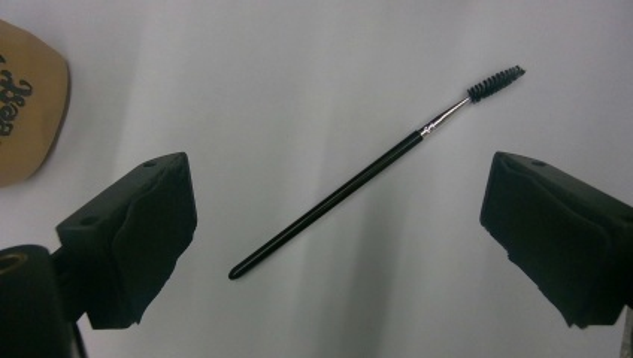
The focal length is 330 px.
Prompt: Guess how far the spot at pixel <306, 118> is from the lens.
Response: About 16.3 centimetres

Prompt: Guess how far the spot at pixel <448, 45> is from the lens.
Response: About 15.7 centimetres

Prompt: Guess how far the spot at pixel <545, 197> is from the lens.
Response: About 7.1 centimetres

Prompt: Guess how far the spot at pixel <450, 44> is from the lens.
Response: About 15.7 centimetres

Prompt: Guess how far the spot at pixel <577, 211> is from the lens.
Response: About 6.4 centimetres

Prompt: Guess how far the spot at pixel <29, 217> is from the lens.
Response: About 17.4 centimetres

